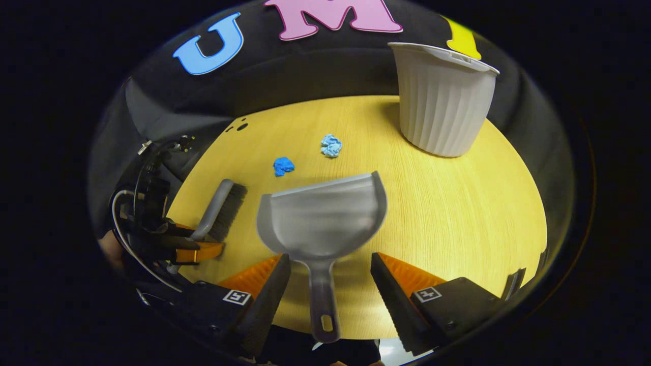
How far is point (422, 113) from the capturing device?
216 millimetres

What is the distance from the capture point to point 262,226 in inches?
8.94

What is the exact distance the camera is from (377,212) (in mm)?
227

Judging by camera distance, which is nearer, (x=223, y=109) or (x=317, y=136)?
(x=317, y=136)

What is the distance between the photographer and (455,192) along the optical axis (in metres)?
0.218

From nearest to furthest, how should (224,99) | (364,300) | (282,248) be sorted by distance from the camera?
(364,300) → (282,248) → (224,99)

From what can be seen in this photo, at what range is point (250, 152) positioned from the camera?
42.1 cm

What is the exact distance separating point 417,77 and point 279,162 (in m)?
0.313

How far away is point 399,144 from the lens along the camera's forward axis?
31.8 cm

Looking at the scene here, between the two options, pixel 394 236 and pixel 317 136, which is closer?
pixel 394 236

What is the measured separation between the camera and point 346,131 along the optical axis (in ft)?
1.252

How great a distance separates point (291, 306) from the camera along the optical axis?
17.3 centimetres

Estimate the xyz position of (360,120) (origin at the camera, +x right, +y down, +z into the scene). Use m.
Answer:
(0.094, -0.205, 0.404)

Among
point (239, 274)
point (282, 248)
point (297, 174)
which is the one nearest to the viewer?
point (239, 274)

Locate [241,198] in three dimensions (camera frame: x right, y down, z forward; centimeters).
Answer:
(-18.5, 2.8, 31.9)

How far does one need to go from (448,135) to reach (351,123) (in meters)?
0.258

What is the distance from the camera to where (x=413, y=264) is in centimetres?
17.4

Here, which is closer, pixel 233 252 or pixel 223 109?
pixel 233 252

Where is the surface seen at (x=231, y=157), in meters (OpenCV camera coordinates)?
(-0.290, -0.101, 0.430)

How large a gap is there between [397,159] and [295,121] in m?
0.345

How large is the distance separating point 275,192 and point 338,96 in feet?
1.580

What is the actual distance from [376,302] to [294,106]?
695mm

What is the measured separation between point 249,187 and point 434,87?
411 millimetres
